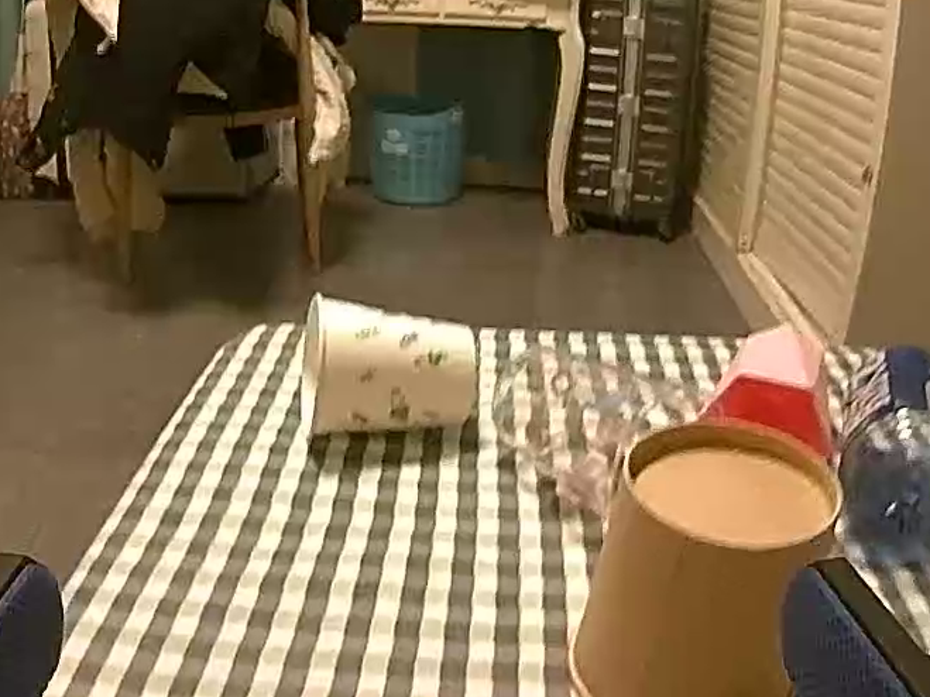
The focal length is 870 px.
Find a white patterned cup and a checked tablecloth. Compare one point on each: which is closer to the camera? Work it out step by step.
White patterned cup: pixel (385, 364), depth: about 40.5 cm
Checked tablecloth: pixel (343, 689), depth: about 27.8 cm
Comparison: 27.8 < 40.5
Closer to the camera: checked tablecloth
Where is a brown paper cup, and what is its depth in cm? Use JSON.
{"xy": [703, 586], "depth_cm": 23.0}
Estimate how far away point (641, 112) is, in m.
2.189
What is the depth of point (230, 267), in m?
2.042
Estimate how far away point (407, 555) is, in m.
0.346
